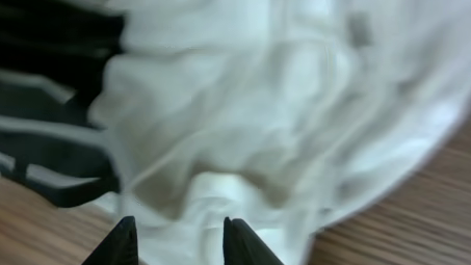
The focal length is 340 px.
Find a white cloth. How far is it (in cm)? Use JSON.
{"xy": [321, 35], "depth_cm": 15.0}
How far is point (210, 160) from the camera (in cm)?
17.6
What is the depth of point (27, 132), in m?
0.175
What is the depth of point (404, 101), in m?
0.146
